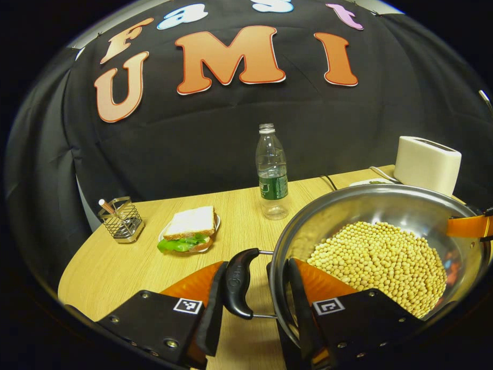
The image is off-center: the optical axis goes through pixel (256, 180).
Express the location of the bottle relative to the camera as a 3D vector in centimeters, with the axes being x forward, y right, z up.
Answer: (30.4, 2.4, 5.0)
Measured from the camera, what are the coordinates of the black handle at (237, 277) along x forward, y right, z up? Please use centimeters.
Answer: (10.3, -1.4, -8.0)
